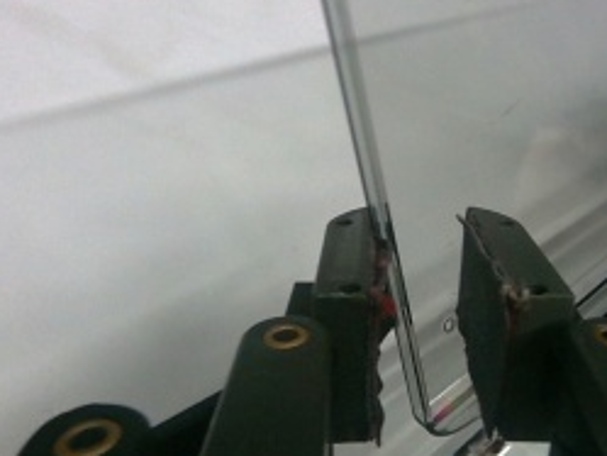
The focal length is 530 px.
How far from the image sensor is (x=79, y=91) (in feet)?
0.633

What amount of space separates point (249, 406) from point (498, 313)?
3.9cm

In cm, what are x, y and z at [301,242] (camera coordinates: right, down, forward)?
(0.0, 0.5, 17.8)

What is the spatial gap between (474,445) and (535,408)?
26 millimetres

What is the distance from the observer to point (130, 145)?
18.5 cm

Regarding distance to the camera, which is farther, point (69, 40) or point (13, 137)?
point (69, 40)

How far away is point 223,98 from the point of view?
0.673ft

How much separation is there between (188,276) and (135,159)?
0.046 metres

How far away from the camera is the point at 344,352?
0.076 m

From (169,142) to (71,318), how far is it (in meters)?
0.068

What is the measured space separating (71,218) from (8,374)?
47 mm

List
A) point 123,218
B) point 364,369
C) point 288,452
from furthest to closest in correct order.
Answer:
point 123,218 > point 364,369 > point 288,452

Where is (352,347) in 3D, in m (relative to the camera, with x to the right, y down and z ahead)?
(0.007, 0.017, 0.076)

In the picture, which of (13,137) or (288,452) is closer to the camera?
(288,452)

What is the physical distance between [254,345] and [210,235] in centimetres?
10.4

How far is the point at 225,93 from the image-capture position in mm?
207

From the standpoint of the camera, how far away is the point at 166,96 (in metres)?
0.200

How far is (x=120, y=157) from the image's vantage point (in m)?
0.182

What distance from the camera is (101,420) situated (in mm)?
64

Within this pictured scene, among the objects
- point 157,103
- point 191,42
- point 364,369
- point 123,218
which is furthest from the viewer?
point 191,42

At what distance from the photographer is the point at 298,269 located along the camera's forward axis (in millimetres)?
172

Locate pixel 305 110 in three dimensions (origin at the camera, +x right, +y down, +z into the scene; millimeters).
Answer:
(2, -46, 211)
